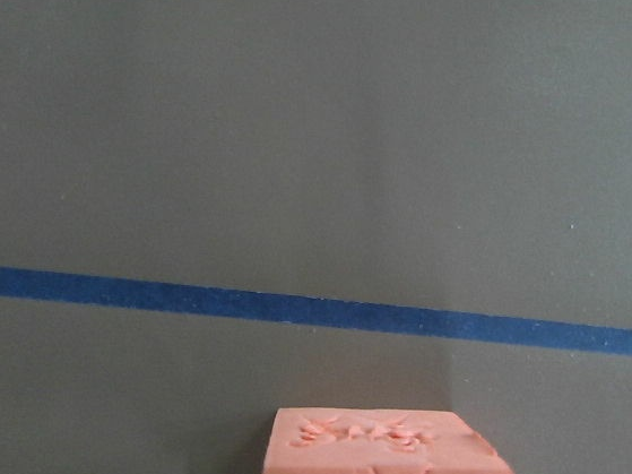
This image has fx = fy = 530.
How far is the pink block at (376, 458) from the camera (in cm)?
14.0
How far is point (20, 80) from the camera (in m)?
0.18
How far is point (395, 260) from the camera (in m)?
0.19
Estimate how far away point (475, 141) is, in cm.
19.4
